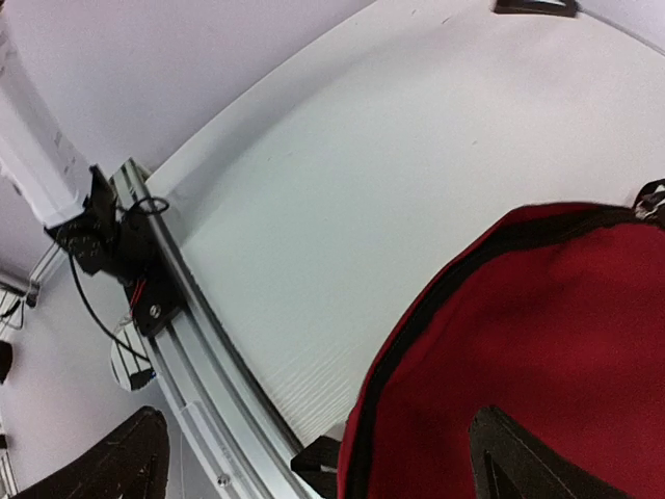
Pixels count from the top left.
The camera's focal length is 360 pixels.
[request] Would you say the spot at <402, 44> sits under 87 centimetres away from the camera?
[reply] Yes
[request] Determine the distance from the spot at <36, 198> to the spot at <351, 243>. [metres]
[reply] About 0.309 metres
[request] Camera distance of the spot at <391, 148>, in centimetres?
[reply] About 38.9 centimetres
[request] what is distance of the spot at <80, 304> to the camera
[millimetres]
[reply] About 453 millimetres
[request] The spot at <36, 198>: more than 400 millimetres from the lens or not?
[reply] No
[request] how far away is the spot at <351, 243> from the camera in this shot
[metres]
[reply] About 0.355 metres
